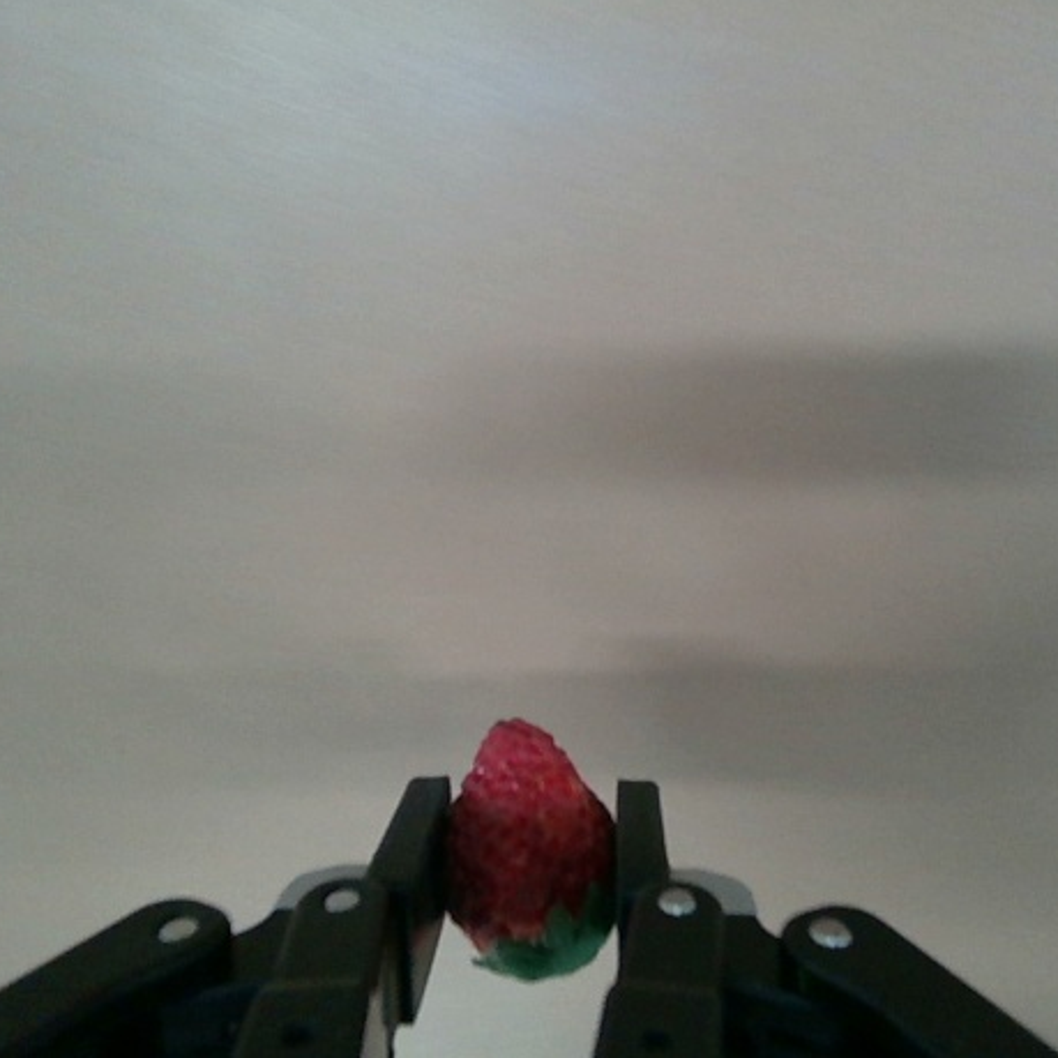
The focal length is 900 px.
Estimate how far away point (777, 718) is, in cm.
22.8
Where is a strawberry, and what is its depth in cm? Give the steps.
Position in the image: (531, 837)
Opposite edges: (531, 724), (531, 978)
Size in pixels = 978 - 724 = 254 px
Actual size ≈ 3.9 cm
Distance = focal length × actual size / size in pixels = 900 × 3.9 / 254 = 13.8 cm
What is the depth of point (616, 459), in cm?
21.0
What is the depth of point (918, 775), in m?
0.230
